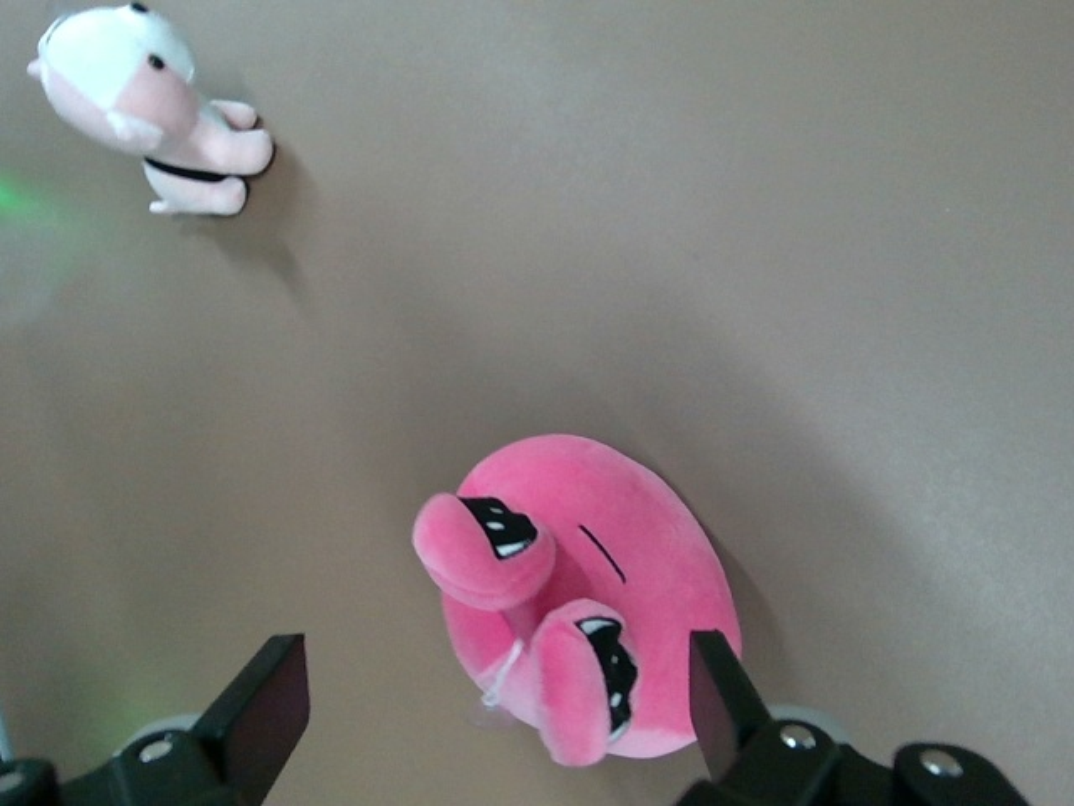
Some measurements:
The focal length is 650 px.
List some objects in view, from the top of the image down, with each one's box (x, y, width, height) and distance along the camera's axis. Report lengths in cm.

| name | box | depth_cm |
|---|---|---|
| pink plush toy | [27, 3, 247, 212] | 50.7 |
| pink plush toy | [413, 435, 327, 331] | 28.6 |

